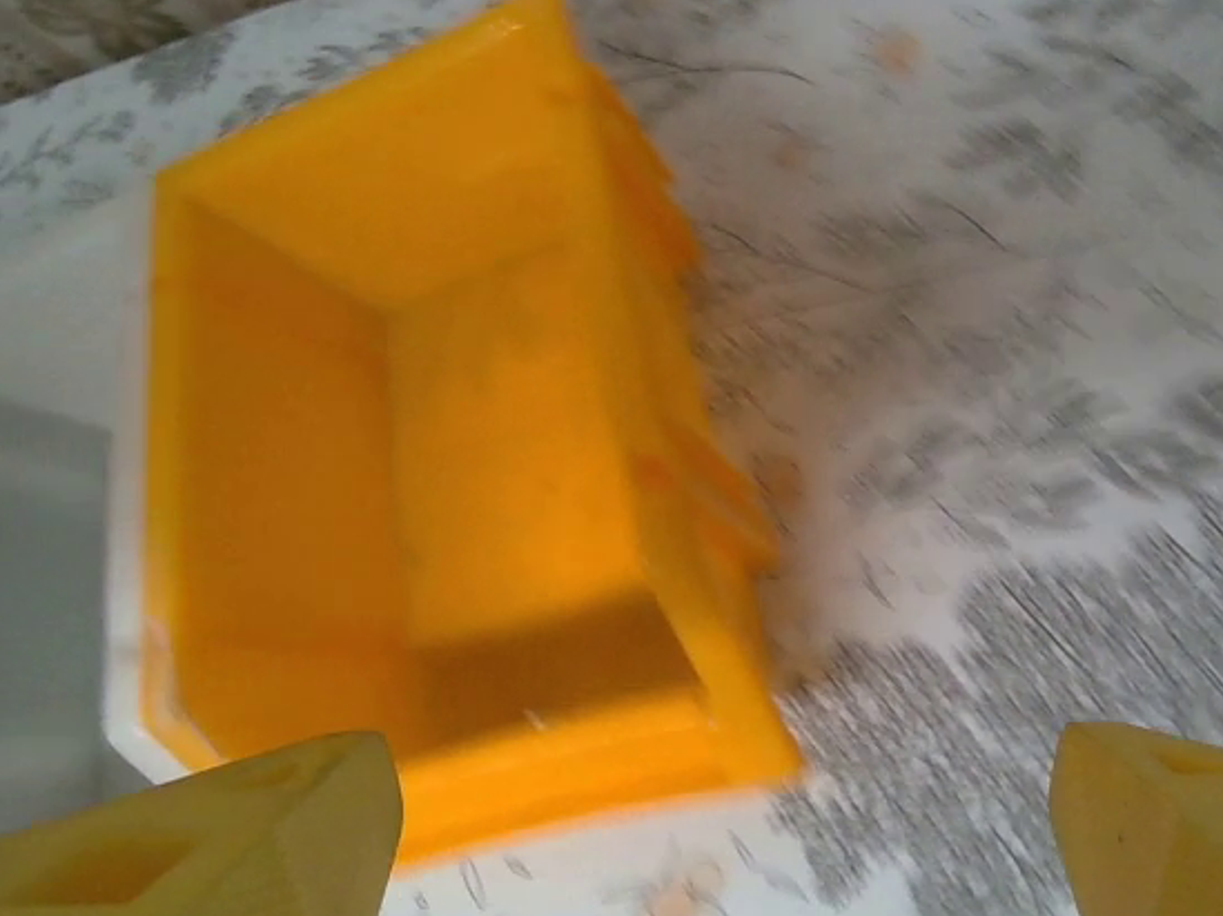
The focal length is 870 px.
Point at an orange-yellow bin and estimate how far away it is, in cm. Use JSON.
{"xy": [453, 524], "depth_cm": 25.4}
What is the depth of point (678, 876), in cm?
20.8
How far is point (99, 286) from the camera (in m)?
0.248
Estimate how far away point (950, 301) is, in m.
0.226
